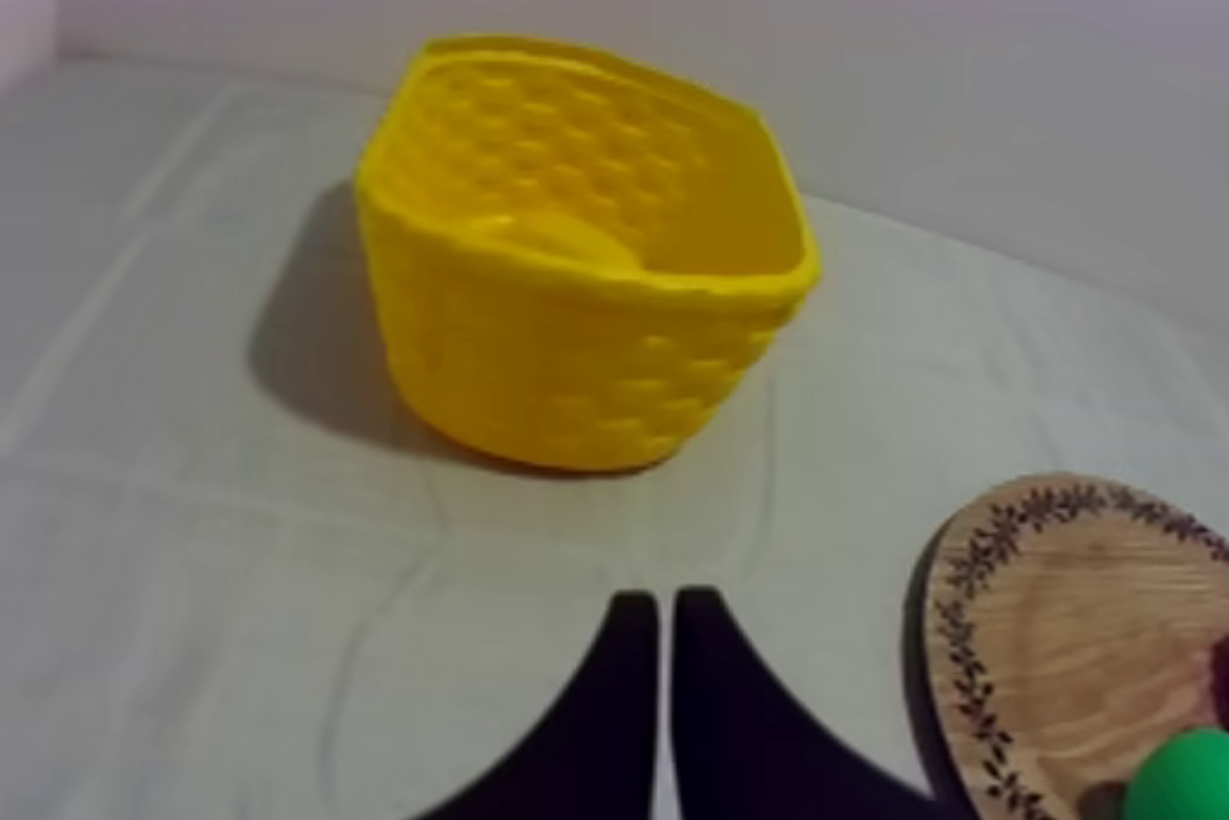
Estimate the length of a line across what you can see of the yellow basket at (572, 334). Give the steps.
Real size ≈ 17.1 cm
Edge pixels: (355, 184), (772, 334)
Apparent size = √((772 - 355)² + (334 - 184)²) = 443 px
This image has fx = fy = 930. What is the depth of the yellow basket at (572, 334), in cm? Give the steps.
Depth = focal length · real size / apparent size = 930 · 17.1 / 443 = 35.9 cm
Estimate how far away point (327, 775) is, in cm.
26.8
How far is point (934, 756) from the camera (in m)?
0.339
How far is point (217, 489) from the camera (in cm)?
34.2
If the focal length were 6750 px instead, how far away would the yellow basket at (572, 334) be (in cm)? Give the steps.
Depth = focal length · real size / apparent size = 6750 · 17.1 / 443 = 260.6 cm
